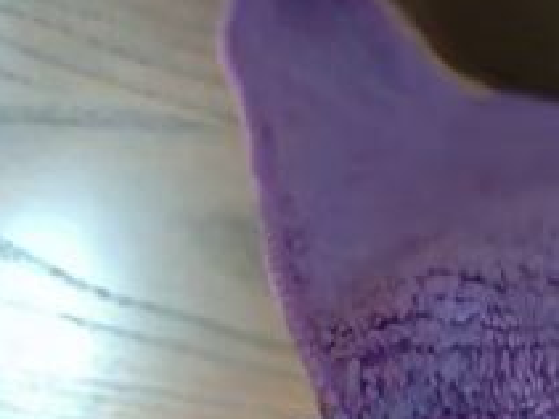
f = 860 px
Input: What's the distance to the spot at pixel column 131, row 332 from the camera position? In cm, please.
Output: 32.4
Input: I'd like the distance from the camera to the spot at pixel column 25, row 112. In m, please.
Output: 0.282
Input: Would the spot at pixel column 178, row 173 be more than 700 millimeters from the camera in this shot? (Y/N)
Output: N
